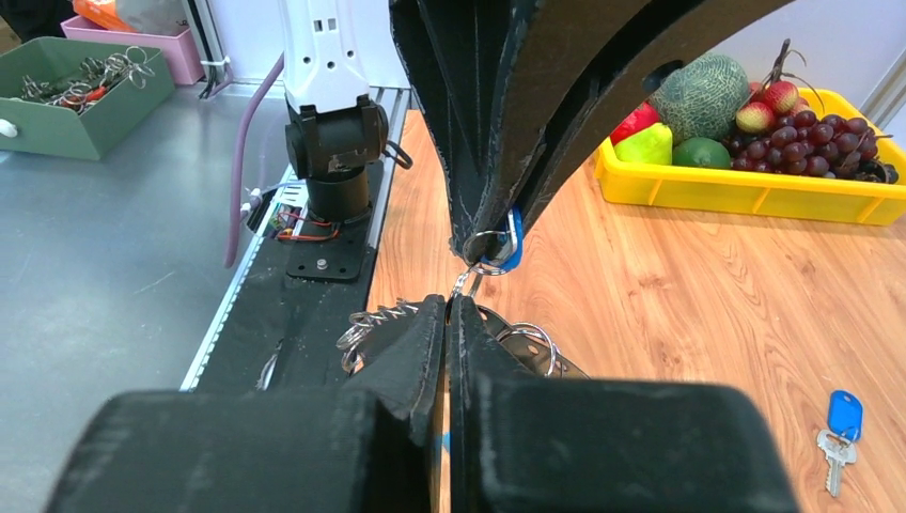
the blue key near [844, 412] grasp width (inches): 1
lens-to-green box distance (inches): 21
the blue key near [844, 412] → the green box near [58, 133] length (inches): 33
